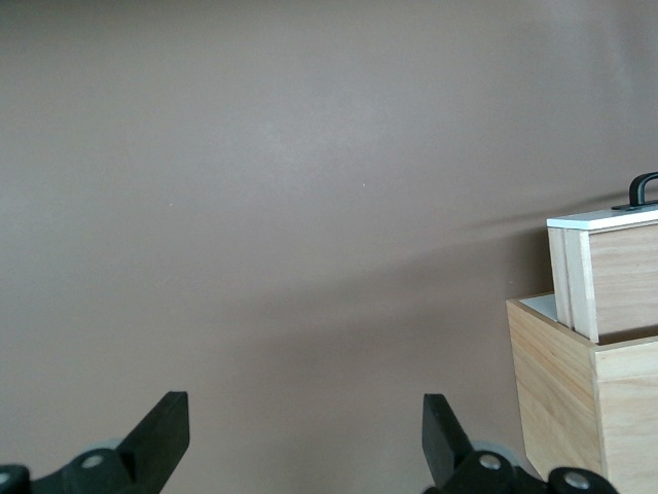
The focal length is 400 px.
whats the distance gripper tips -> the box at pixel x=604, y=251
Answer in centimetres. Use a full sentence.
Right now, the box at pixel x=604, y=251 is 40.0 centimetres from the gripper tips.
